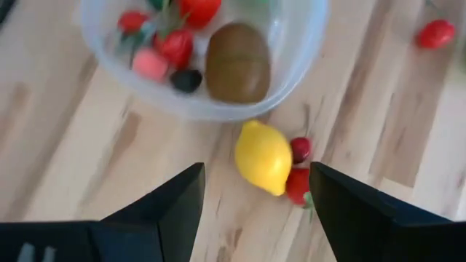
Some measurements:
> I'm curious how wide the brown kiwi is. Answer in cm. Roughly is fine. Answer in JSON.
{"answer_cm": 5}
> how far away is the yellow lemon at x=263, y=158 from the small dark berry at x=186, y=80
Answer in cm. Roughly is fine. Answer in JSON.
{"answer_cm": 9}
